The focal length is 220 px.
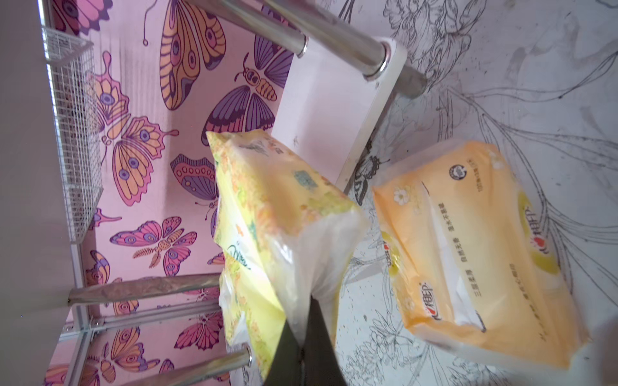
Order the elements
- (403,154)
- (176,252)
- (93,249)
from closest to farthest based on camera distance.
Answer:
(403,154)
(93,249)
(176,252)

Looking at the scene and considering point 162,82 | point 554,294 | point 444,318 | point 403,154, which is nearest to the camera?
point 554,294

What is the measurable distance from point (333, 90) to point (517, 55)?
0.151 m

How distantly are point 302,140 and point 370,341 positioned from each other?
24.3 centimetres

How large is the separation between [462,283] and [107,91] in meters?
0.599

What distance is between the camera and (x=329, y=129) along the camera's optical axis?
0.806 ft

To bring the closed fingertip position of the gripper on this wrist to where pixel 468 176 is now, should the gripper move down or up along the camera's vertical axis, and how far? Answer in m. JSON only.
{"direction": "up", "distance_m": 0.059}

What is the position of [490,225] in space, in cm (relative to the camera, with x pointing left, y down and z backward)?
(-12.0, 2.2, -14.0)

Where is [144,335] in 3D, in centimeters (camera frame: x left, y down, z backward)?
(54.2, 46.5, -73.6)

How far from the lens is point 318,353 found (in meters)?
0.066

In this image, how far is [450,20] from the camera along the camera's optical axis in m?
0.206

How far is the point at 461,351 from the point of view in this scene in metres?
0.152

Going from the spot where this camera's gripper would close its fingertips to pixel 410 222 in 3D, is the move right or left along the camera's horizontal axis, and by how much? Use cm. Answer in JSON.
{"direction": "right", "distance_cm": 9.2}

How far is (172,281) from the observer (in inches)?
17.41

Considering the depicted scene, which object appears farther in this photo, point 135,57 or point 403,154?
point 135,57

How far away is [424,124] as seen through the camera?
21.9cm

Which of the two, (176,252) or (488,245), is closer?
(488,245)

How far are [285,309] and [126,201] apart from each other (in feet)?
2.078

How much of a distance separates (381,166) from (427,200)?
9.0 centimetres

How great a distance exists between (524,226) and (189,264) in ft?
2.713

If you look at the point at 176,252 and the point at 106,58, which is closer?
the point at 106,58

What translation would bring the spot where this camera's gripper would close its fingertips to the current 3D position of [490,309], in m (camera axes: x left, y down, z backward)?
(-0.121, 0.022, -0.045)

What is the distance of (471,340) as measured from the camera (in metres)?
0.148

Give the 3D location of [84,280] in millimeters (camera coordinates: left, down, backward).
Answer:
(595, 231, -586)

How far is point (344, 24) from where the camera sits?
0.538 feet

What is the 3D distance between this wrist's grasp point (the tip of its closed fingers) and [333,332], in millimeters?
16

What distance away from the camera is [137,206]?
55.6 centimetres
